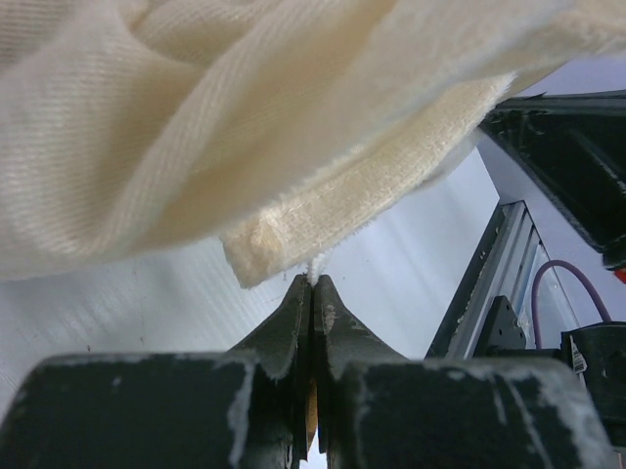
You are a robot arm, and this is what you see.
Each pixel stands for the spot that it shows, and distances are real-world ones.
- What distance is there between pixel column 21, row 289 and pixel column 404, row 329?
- 24.8cm
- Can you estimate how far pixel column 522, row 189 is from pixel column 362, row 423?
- 61.3cm
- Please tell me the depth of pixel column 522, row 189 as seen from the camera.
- 56.0cm
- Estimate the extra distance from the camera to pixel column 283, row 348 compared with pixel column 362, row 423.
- 4.9cm
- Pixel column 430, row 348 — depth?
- 32.4cm
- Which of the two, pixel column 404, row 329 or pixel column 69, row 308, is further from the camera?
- pixel column 404, row 329
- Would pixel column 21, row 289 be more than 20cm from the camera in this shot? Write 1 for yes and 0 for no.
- 0
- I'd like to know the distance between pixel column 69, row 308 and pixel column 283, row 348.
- 11.6cm
